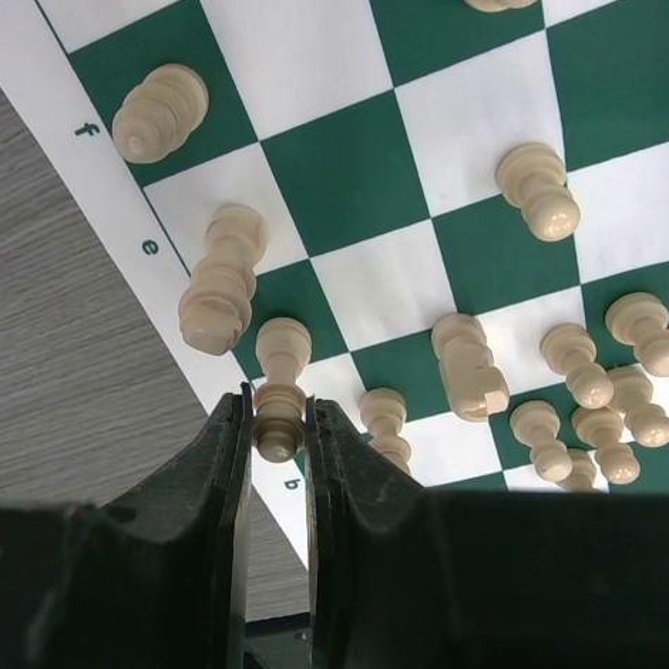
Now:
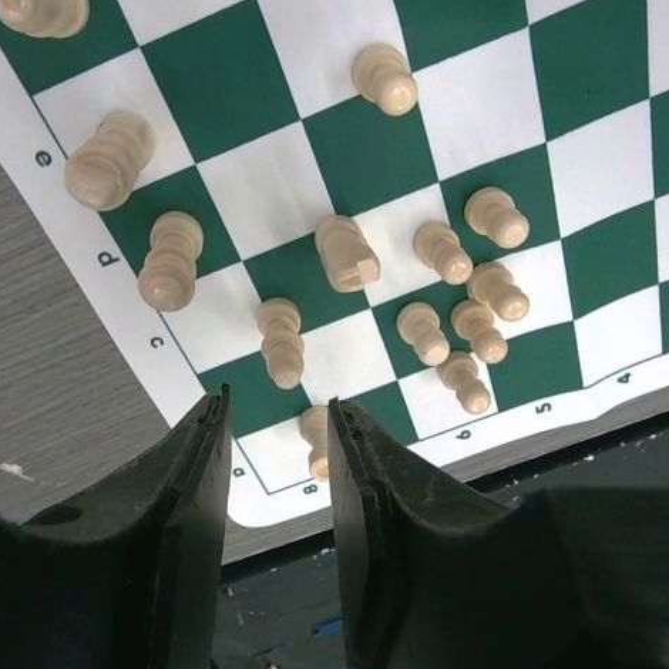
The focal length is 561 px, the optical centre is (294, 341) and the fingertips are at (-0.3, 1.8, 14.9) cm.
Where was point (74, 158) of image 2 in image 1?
[190, 295]
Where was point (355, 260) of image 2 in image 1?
[481, 389]
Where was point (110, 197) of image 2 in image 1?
[226, 345]
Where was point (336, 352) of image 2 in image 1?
[440, 440]
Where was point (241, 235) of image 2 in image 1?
[351, 327]
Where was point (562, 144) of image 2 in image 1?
out of view
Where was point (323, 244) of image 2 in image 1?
[442, 349]
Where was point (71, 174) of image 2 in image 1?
[187, 317]
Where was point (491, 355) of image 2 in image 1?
[619, 475]
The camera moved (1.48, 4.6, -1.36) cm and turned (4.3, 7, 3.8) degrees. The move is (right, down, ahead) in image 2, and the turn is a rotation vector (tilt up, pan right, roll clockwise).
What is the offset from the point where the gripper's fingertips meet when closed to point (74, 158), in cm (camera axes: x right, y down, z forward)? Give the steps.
Match in image 1: (190, 295)
Lens distortion: small
Corrected for the turn = (190, 295) rotated by (-4.3, -7, -3.8) degrees = (116, 346)
Disparity in y = 346 − 158 = 188 px
Pixels from centre = 346 − 341 = 5 px
Depth = (focal length × move down − pixels from centre × move ahead) ÷ disparity = (561 × 4.6 − 5 × (-1.36)) ÷ 188 = (2580.6 − (-6.8)) ÷ 188 = 2587.4 ÷ 188 = 13.8 cm
Right of the camera = (x − centre x) × depth ÷ focal length = (74 − 294) × 13.8 ÷ 561 = -5.4 cm
Down from the camera = (y − centre y) × depth ÷ focal length = (158 − 341) × 13.8 ÷ 561 = -4.5 cm
From the fingertips = (right, down, depth) − fingertips = (-5.4, -4.5, 13.8) − (-0.3, 1.8, 14.9) = (-5.1, -6.3, -1.1) cm
Between the fingers? no
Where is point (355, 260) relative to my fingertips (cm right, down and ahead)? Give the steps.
Match in image 1: (481, 389)
Lens distortion: small
Corrected for the turn = (481, 389) rotated by (-4.3, -7, -3.8) degrees = (413, 419)
Disparity in y = 419 − 260 = 159 px
Pixels from centre = 419 − 341 = 78 px
Depth = (focal length × move down − pixels from centre × move ahead) ÷ disparity = (561 × 4.6 − 78 × (-1.36)) ÷ 159 = (2580.6 − (-106.08)) ÷ 159 = 2686.68 ÷ 159 = 16.9 cm
Right of the camera = (x − centre x) × depth ÷ focal length = (355 − 294) × 16.9 ÷ 561 = 1.8 cm
Down from the camera = (y − centre y) × depth ÷ focal length = (260 − 341) × 16.9 ÷ 561 = -2.4 cm
From the fingertips = (right, down, depth) − fingertips = (1.8, -2.4, 16.9) − (-0.3, 1.8, 14.9) = (2.1, -4.2, 2.0) cm
Between the fingers? no
